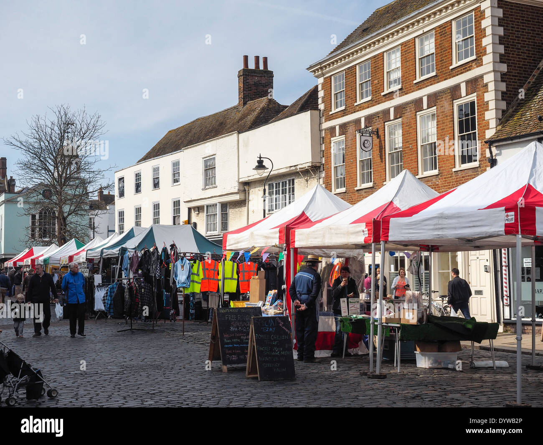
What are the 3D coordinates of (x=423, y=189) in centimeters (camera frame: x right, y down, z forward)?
(307, -67, 1333)

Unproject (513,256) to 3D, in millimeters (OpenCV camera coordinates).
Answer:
(6809, 950, 18562)

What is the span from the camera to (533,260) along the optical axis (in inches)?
450

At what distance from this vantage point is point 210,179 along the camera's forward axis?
35.6 meters

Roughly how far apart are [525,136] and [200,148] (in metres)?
21.5

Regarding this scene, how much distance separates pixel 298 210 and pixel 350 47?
1244 centimetres

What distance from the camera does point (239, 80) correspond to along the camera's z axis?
1459 inches

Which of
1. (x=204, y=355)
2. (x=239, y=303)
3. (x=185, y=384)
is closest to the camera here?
(x=185, y=384)

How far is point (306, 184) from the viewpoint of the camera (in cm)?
2838

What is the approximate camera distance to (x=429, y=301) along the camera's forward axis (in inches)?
512

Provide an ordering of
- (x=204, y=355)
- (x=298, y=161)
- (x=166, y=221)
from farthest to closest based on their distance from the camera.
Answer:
(x=166, y=221)
(x=298, y=161)
(x=204, y=355)

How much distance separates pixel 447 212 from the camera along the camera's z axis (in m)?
9.34

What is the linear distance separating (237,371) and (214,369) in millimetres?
461

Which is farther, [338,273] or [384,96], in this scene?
[384,96]

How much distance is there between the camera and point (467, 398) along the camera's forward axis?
8.36m

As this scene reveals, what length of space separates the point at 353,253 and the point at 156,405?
29.3 ft

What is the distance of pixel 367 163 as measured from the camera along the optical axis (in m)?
24.7

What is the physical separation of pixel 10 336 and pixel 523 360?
12.5 m

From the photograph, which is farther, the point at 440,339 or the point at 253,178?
the point at 253,178

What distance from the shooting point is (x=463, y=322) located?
11.2 metres

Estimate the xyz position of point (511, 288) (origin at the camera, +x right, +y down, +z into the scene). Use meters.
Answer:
(6.87, 1.89, 18.89)

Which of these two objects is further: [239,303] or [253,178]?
[253,178]

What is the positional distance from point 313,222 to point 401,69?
1141 cm
